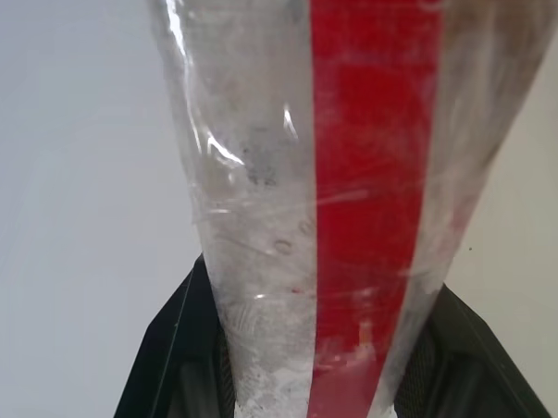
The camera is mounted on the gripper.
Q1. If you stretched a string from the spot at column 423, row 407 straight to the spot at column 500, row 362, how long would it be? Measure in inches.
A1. Approximately 0.6 inches.

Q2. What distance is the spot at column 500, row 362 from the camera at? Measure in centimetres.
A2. Approximately 6.3 centimetres.

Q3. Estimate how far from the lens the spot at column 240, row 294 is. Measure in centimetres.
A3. Approximately 6.5 centimetres.

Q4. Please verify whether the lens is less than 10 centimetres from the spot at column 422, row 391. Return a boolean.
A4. True

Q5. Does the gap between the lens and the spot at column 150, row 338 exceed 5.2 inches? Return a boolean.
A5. False

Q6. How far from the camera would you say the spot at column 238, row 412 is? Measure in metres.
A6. Approximately 0.074 metres.

